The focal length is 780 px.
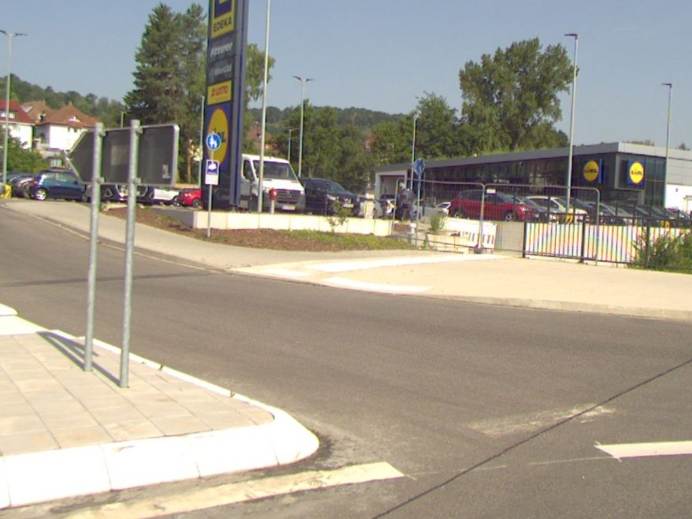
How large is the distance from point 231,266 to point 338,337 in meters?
6.87

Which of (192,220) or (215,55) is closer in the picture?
(192,220)

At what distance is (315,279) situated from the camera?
14.1m

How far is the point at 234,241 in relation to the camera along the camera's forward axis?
20.1 metres

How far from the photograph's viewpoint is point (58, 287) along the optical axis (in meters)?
11.9

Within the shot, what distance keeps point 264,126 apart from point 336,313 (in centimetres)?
1800

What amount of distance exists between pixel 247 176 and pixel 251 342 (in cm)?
2158

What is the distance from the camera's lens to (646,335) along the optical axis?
10.1 meters

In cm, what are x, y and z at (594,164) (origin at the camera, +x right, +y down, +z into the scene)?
(2139, -783, 6714)

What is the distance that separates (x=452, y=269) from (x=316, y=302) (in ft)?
18.4

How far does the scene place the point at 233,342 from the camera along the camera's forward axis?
27.2 ft

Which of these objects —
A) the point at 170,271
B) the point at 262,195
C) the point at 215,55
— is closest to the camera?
the point at 170,271

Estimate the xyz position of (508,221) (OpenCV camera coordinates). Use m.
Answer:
(6.24, -1.41, 30.15)

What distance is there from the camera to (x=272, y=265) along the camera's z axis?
15.9 m

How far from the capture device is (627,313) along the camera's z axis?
12241 mm

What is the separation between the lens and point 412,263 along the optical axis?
695 inches

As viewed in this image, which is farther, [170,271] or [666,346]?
[170,271]

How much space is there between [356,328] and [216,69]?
55.7ft

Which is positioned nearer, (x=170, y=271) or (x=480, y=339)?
(x=480, y=339)

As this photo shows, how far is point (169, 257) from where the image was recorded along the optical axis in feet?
53.9

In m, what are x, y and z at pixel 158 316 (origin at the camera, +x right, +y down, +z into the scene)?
(-2.29, 0.67, 9.53)

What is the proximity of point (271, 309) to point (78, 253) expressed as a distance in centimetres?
725

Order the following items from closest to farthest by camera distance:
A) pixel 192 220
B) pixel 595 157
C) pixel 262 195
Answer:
pixel 192 220, pixel 262 195, pixel 595 157
